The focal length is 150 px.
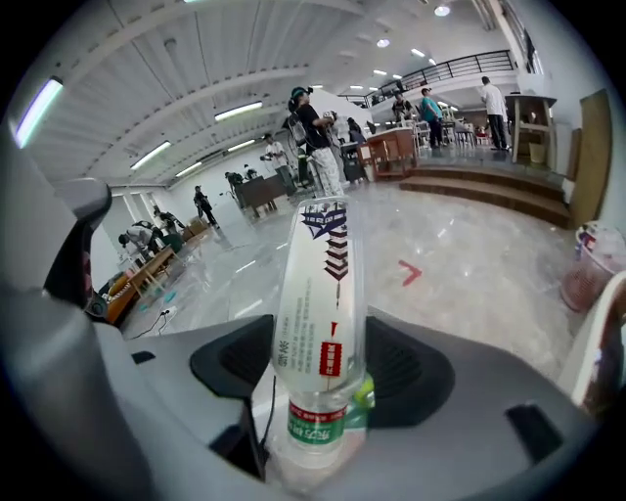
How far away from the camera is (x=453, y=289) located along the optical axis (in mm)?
473

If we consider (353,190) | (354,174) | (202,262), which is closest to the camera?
(202,262)

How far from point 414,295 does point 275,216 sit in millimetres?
2300

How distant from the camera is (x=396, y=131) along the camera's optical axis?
1.500 m

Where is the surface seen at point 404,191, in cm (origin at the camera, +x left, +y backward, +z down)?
(-104.0, -157.1, -67.2)

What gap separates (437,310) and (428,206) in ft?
3.351

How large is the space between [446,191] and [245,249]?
2.268m

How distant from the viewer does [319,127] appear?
54.61 inches

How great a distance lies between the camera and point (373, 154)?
6.723 ft

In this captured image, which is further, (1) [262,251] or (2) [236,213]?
(2) [236,213]

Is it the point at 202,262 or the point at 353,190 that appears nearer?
the point at 202,262

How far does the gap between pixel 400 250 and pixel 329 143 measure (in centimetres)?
146.2

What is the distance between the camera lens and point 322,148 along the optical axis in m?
1.498

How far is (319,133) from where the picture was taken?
1420 mm

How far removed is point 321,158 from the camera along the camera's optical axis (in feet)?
5.089

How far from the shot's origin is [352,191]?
7.349 feet

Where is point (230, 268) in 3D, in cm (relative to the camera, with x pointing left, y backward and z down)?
(85.7, -130.7, 21.2)

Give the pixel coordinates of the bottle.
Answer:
[318, 285]
